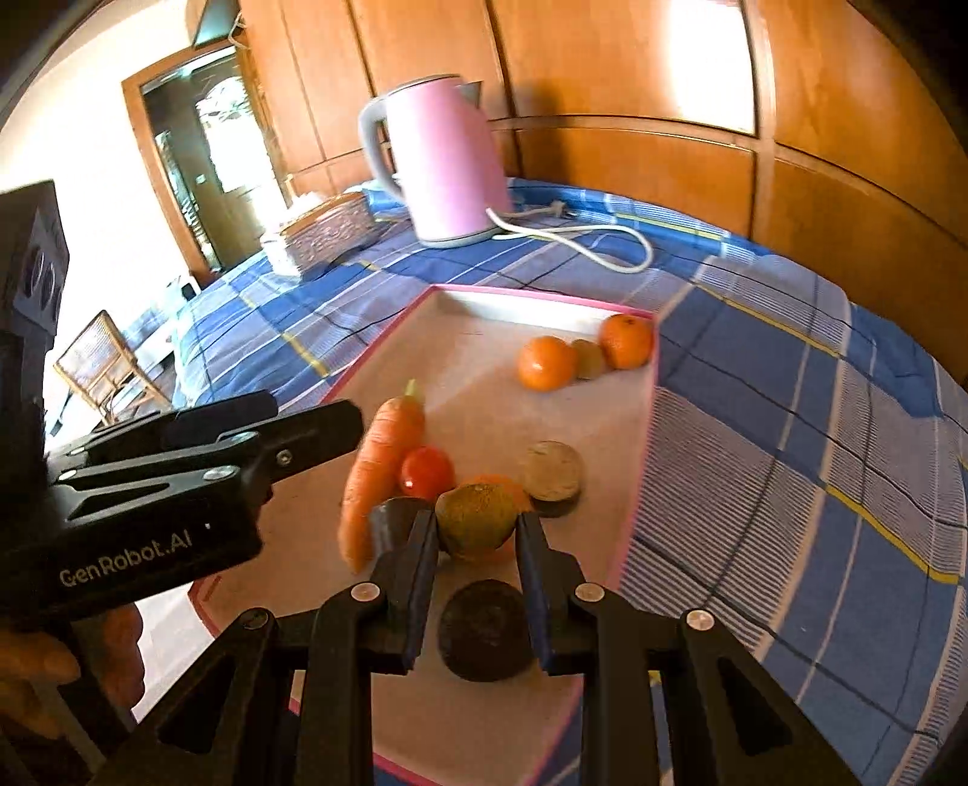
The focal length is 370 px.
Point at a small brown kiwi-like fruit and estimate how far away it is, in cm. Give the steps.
Position in the image: (552, 484)
Endpoints: (553, 441), (553, 517)
Apparent size = 517 - 441 = 76 px
Physical size ≈ 3.7 cm
Distance from the camera = focal length × physical size / apparent size = 370 × 3.7 / 76 = 18.0 cm
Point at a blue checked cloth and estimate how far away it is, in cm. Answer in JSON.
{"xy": [768, 476], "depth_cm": 17.0}
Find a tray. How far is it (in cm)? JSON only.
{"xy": [448, 730], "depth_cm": 11.7}
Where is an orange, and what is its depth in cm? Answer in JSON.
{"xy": [627, 337], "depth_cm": 22.4}
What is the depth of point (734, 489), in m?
0.17
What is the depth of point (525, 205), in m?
0.53
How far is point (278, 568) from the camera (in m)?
0.18
